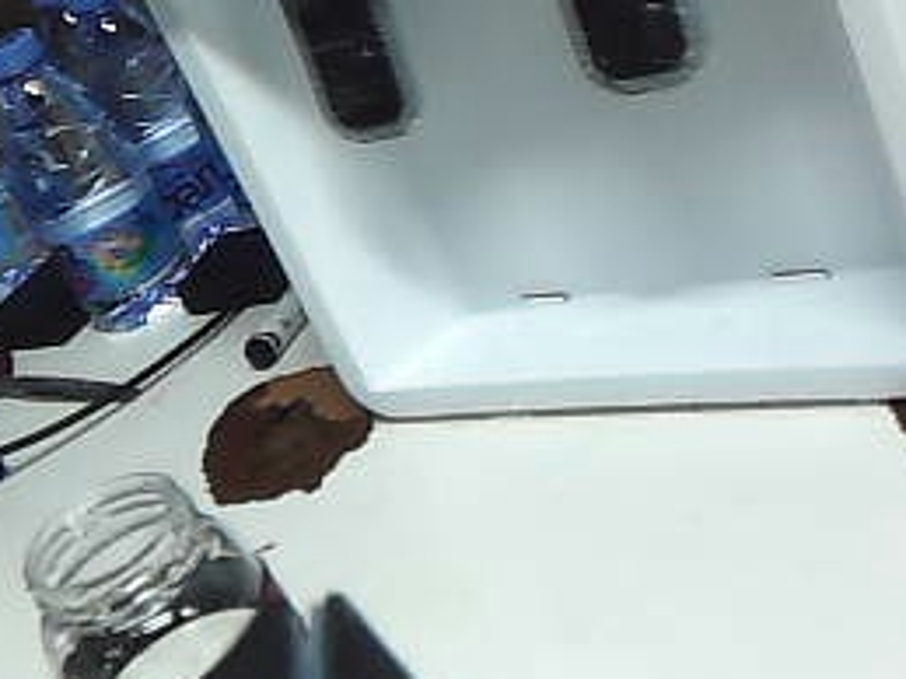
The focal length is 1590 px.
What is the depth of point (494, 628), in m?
0.498
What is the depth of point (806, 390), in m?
0.517
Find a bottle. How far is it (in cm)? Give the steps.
Pixel: (89, 204)
Opposite edges: (27, 206), (121, 146)
Apparent size = √((121 − 27)² + (206 − 146)²) = 112 px
True size ≈ 5.8 cm
Distance from the camera = focal length × true size ÷ apparent size = 1590 × 5.8 ÷ 112 = 82.3 cm
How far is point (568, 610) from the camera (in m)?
0.489
